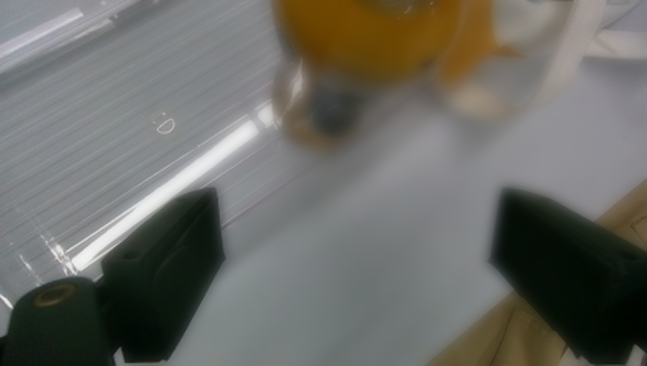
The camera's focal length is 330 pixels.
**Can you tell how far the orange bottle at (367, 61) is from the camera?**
About 3.5 inches

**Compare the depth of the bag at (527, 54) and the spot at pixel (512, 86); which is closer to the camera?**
The bag at (527, 54)

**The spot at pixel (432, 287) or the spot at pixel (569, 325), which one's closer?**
The spot at pixel (569, 325)

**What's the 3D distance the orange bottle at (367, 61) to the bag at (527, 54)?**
About 6.1 inches

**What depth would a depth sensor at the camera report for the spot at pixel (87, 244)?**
About 7.6 inches

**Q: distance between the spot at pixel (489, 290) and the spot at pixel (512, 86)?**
About 6.0 inches

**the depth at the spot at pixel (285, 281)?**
About 8.3 inches

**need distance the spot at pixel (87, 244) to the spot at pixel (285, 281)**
About 4.7 inches

